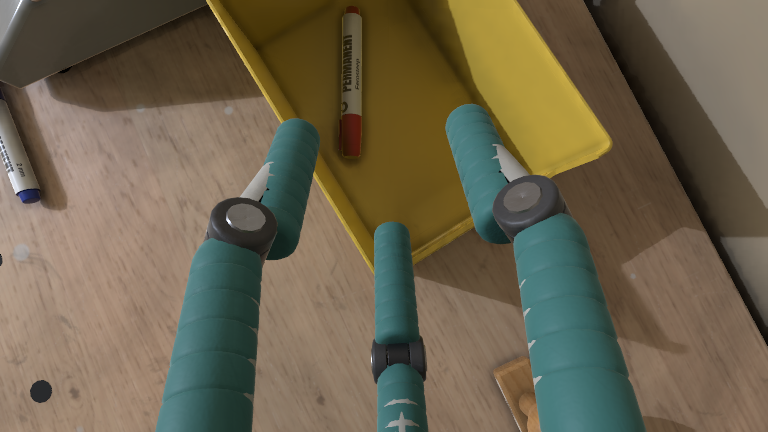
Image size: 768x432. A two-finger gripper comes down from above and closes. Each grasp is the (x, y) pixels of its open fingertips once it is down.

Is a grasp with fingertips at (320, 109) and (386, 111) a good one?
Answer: Yes

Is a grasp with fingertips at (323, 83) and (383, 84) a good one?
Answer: Yes

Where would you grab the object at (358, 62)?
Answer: [[331, 85], [375, 85]]

